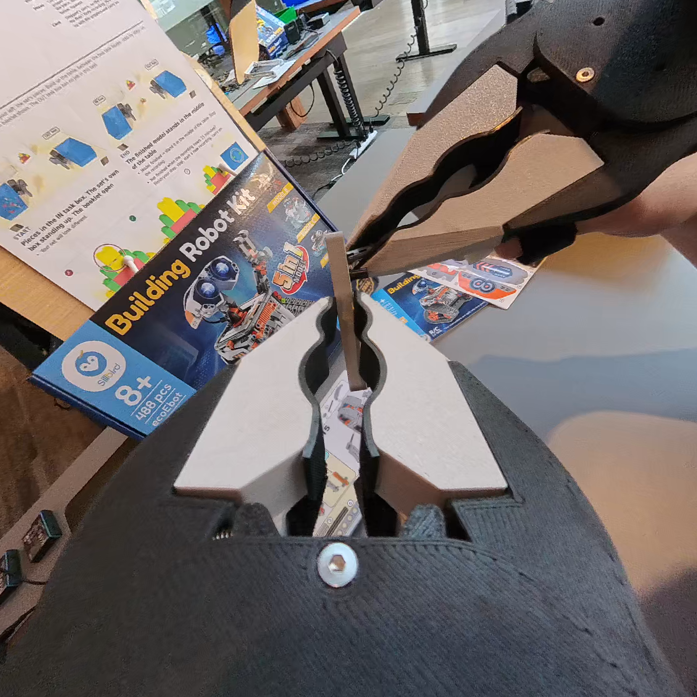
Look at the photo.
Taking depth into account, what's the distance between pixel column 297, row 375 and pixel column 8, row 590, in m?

Roughly 0.619 m.

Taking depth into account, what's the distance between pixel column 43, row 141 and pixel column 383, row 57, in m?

Roughly 3.904 m.

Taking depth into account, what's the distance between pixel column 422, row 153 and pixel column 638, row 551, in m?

Roughly 0.321 m.

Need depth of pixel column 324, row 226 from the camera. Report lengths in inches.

Roughly 16.6 in.

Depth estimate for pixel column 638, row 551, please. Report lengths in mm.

Roughly 263 mm.

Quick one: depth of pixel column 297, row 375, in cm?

Roughly 9.2 cm.

